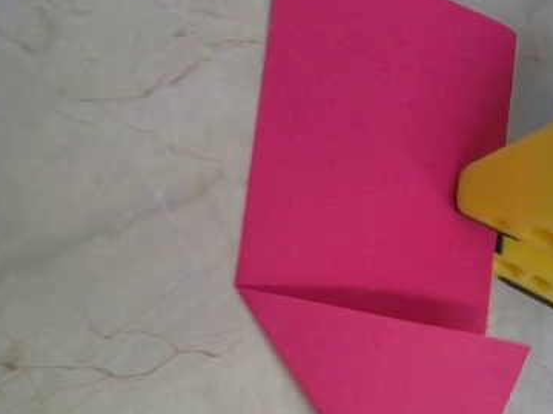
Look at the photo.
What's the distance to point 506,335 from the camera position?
~24.1 cm
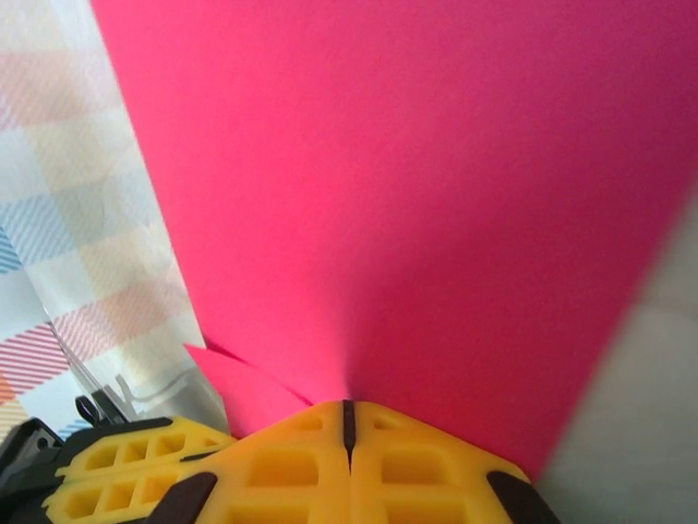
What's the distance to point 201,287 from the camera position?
~12.6 cm
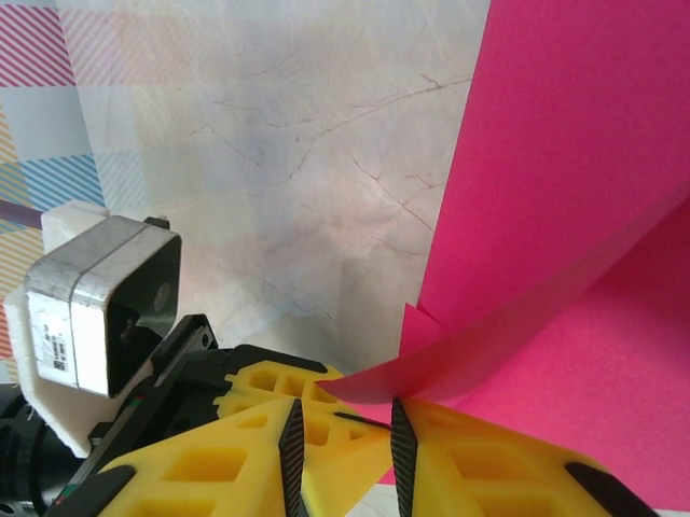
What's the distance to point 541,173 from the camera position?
~10.4 cm
